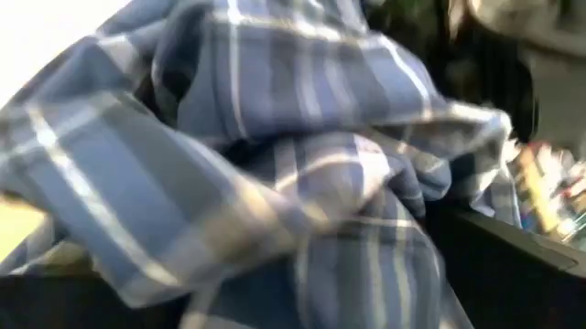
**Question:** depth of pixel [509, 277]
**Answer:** about 7.0 cm

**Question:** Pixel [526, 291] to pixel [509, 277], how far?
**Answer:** about 0.5 cm

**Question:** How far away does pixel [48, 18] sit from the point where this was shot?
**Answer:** about 11.6 cm

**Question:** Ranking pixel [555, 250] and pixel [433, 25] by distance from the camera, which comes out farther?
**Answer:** pixel [433, 25]

